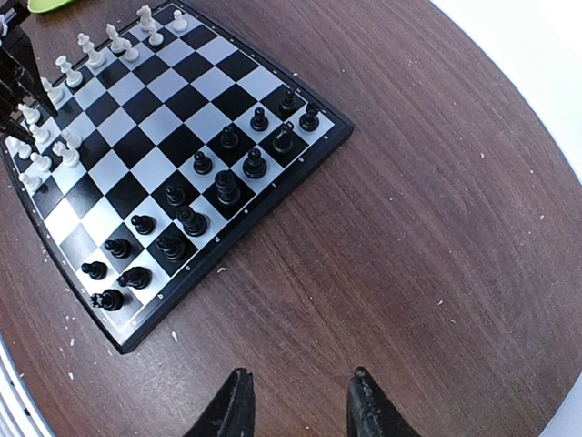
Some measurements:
To fit around the black chessmen at (255, 164), the fingers should spread 0.02 meters.
The camera is separated from the black chessmen at (255, 164) by 0.23 meters.
Between the black chessmen at (255, 164) and the white chessman at (95, 61), the distance is 0.23 meters.
